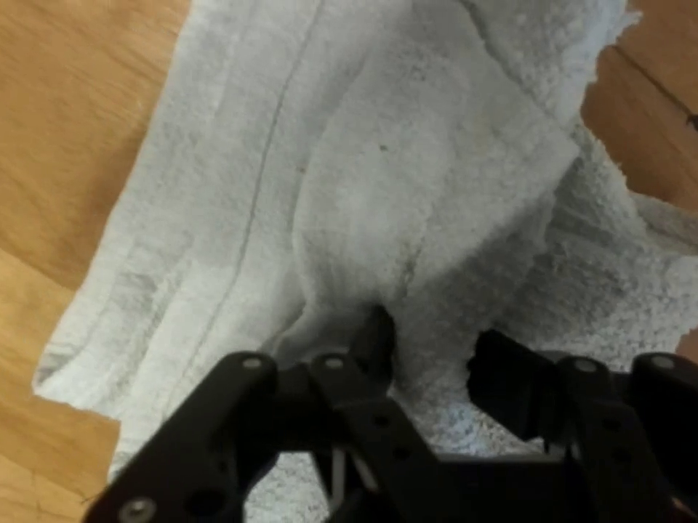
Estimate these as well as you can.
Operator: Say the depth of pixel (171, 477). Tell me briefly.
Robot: Depth: 3.4 inches.
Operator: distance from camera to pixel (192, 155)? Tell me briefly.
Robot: Its depth is about 5.9 inches.
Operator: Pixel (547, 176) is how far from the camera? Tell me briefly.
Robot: 5.0 inches, roughly.
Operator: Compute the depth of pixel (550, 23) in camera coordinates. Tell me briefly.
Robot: Estimated at 4.7 inches.
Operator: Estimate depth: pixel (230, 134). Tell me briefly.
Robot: It's about 5.8 inches away.
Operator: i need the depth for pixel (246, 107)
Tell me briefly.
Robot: About 5.7 inches.
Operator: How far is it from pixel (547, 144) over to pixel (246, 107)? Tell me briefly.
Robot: That's roughly 3.0 inches.
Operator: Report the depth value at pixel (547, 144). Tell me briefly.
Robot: About 4.9 inches.
